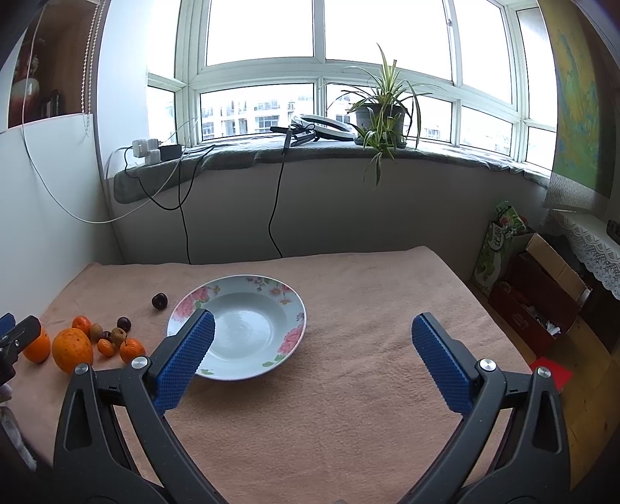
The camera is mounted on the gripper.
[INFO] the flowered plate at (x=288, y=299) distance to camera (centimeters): 31.2
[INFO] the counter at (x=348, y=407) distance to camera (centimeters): 19.3
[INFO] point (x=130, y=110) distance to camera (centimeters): 52.3
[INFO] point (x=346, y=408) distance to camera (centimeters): 19.2
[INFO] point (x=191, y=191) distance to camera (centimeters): 50.6
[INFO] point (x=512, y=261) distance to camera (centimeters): 57.9
